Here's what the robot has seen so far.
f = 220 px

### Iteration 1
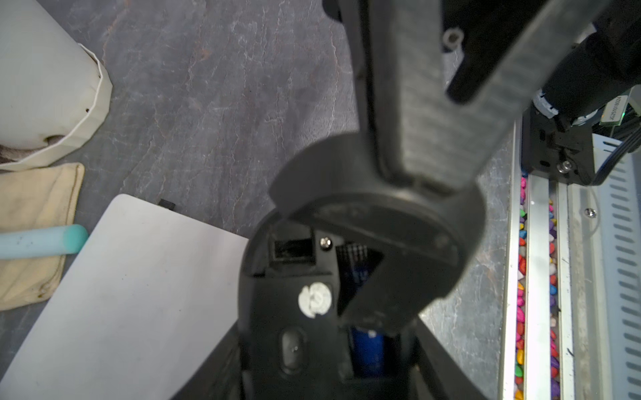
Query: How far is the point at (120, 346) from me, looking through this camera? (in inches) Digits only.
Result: 7
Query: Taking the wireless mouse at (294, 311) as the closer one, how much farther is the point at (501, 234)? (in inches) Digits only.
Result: 6
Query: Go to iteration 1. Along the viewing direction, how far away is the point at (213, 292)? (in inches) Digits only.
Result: 8
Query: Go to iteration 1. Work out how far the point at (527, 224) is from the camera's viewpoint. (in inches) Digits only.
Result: 9

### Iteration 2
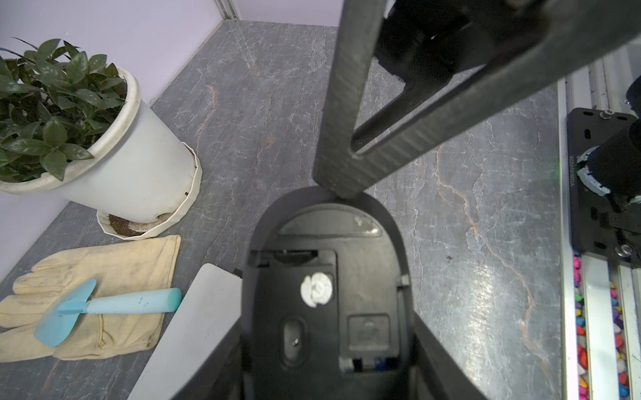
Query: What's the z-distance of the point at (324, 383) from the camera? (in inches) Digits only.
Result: 3
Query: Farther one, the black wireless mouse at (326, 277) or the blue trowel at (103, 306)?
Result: blue trowel
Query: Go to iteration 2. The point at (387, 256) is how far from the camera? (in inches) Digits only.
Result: 3
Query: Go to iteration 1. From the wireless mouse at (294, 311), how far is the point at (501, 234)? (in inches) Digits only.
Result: 10
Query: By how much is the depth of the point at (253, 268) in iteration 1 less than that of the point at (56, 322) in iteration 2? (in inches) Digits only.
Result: 8
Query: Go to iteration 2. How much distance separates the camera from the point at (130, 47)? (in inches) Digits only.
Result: 17
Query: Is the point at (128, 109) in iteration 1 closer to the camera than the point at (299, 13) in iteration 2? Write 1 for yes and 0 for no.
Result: 1
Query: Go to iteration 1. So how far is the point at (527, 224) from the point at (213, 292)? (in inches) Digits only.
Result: 13
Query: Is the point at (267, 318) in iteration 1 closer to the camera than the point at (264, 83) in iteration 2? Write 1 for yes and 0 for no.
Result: 1
